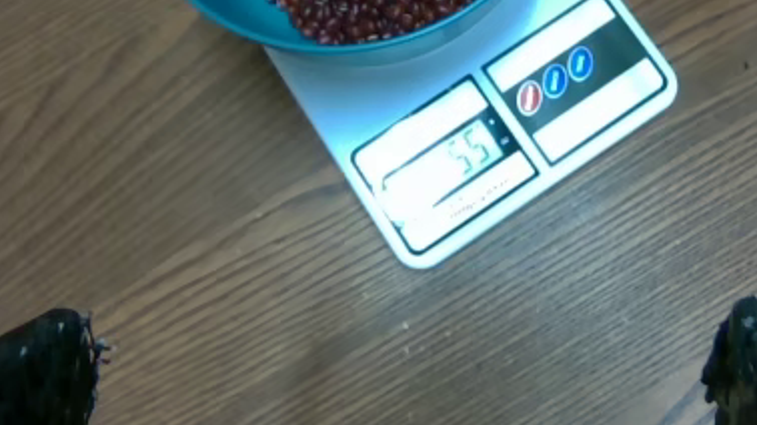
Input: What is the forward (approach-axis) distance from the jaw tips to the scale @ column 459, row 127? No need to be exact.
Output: 0.20 m
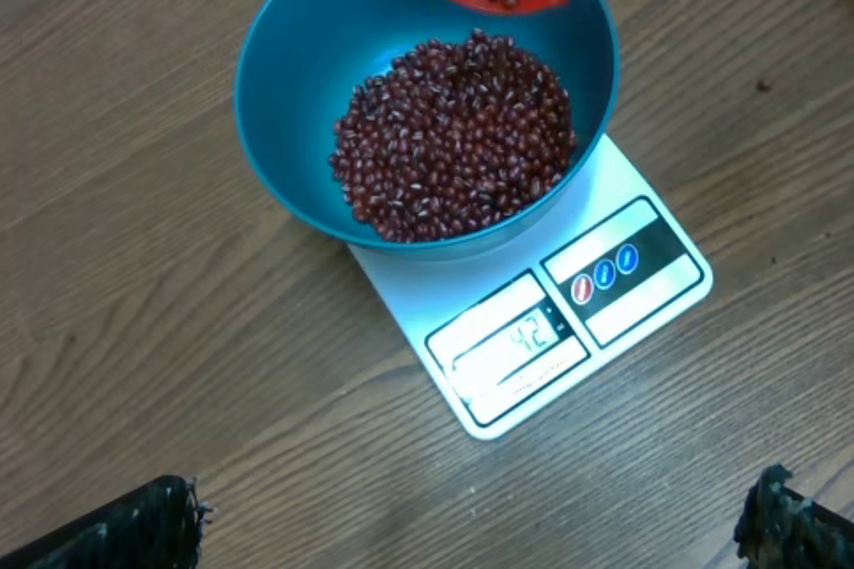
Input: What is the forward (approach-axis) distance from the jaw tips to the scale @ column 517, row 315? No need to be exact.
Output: 0.20 m
